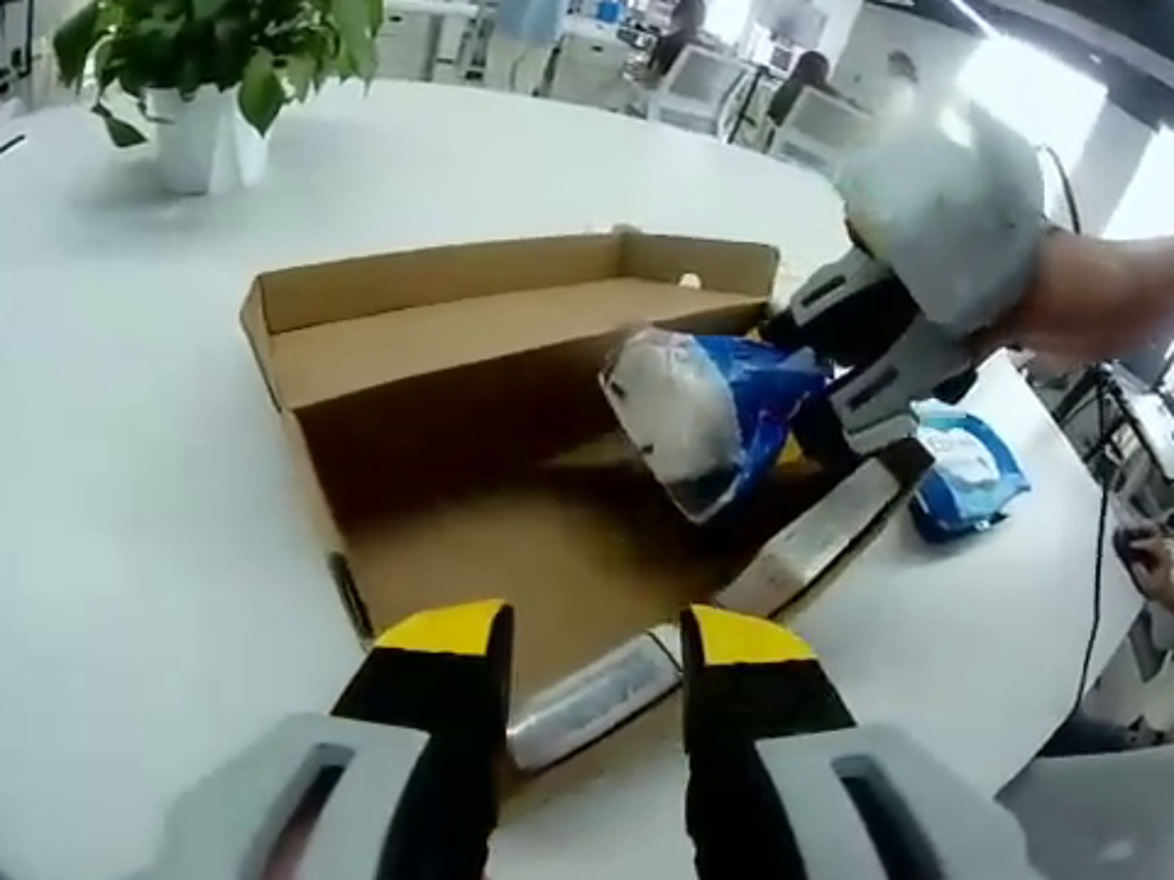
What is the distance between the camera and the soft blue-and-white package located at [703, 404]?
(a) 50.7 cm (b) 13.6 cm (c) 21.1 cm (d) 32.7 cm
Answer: (c)
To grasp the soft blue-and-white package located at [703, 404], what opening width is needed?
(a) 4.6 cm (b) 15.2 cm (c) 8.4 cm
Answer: (c)
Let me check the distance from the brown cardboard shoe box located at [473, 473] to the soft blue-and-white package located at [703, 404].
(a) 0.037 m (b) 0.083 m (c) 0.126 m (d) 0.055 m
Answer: (c)
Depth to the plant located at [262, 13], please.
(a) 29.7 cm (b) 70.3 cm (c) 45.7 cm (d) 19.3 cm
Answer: (a)
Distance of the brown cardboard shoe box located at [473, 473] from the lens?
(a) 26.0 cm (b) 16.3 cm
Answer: (a)
